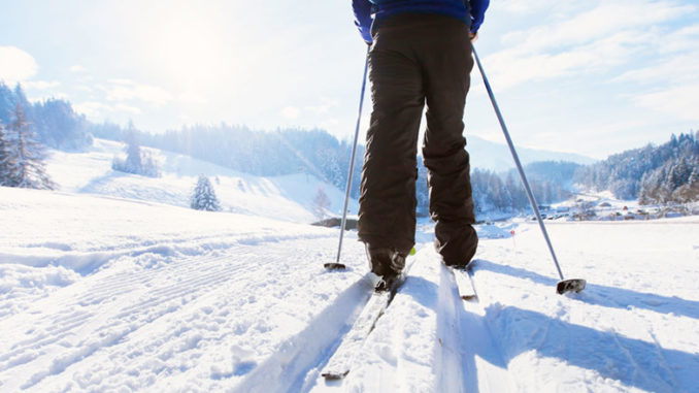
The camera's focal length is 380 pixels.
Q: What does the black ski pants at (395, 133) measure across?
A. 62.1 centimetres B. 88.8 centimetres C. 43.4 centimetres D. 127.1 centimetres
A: C
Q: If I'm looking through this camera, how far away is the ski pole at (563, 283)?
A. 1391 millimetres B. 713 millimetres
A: A
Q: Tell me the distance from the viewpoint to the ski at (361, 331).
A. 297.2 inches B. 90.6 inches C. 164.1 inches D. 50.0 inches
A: D
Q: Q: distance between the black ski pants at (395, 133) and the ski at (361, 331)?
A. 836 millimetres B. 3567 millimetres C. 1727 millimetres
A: A
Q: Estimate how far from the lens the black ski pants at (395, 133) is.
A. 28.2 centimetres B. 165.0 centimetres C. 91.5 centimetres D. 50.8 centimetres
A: B
